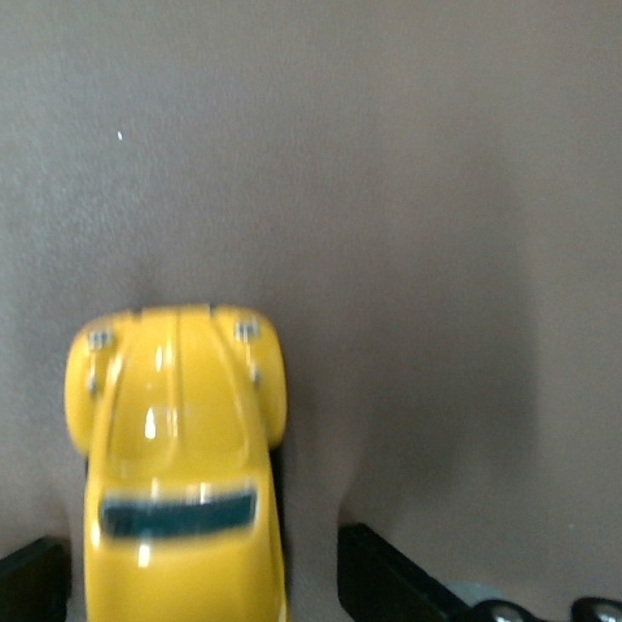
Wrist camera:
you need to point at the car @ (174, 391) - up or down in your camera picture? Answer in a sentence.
In my own camera frame, to point at the car I have to go up.
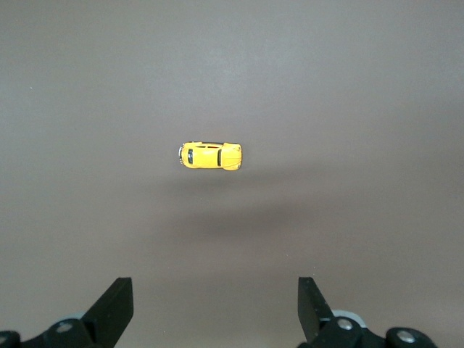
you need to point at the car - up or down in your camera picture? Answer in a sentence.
In my own camera frame, to point at the car I have to go up.
